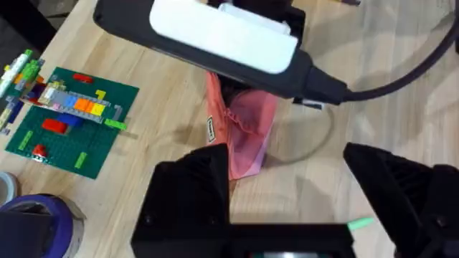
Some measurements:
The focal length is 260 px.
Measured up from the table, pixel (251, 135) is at 58 mm.
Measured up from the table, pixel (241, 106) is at 62 mm.
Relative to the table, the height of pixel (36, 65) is 96 mm.
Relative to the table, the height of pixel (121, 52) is 0 mm.
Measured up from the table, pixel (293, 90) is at 246 mm.
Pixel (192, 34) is 271 mm above the table.
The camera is 380 mm above the table.
